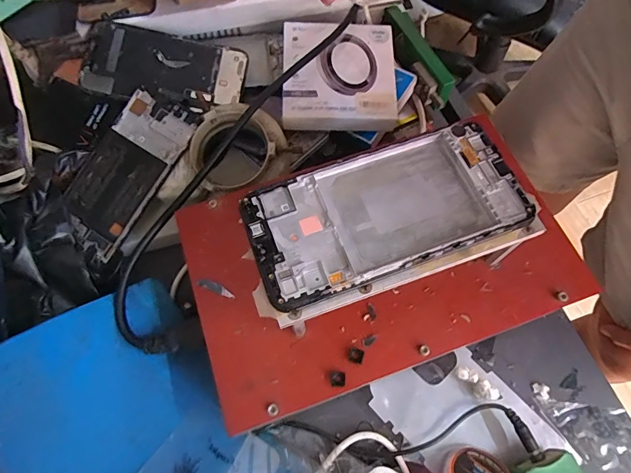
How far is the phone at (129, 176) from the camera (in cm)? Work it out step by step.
Edges: (192, 122), (102, 260)
Real span across the view ≈ 14.2 cm
Span in the image = √((192 - 102)² + (260 - 122)²) = 165 px
Focal length ≈ 400 px
Distance = focal length · real span / span in the image = 400 · 14.2 / 165 = 34.4 cm
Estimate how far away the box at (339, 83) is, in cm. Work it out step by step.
Edges: (282, 86), (396, 86)
Real span across the view ≈ 10.7 cm
Span in the image = 396 - 282 = 114 px
Distance = focal length · real span / span in the image = 400 · 10.7 / 114 = 37.5 cm
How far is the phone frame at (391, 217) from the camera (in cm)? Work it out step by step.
Edges: (255, 262), (515, 176)
Real span across the view ≈ 15.6 cm
Span in the image = √((515 - 255)² + (262 - 176)²) = 274 px
Distance = focal length · real span / span in the image = 400 · 15.6 / 274 = 22.8 cm
